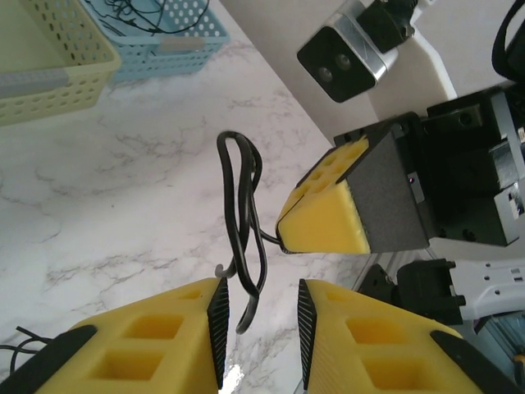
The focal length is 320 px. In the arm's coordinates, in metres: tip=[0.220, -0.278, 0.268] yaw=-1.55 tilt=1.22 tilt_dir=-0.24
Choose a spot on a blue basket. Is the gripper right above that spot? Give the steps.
Blue basket: pixel (159, 55)
Spot straight below the gripper: (90, 375)
Gap right in the picture ~ -0.039 m, ignoring height (the point only appears right of the landing spot because of the viewpoint)
Gap up in the picture ~ 0.363 m
Picture right, in the arm's axes = (cos(yaw), sin(yaw)) = (cos(-1.55), sin(-1.55)) = (0.021, -1.000)
Picture up, in the arm's axes = (-sin(yaw), cos(yaw)) = (1.000, 0.021)
Move = gap right * picture right + gap up * picture up = -0.039 * (0.021, -1.000) + 0.363 * (1.000, 0.021) = (0.362, 0.047) m
Goal = tip + move = (0.220, -0.278) + (0.362, 0.047) = (0.582, -0.231) m
Distance to move = sqrt(0.362**2 + 0.047**2) = 0.365 m
Lined up (within 0.02 m)? 0.365 >= 0.02, so no
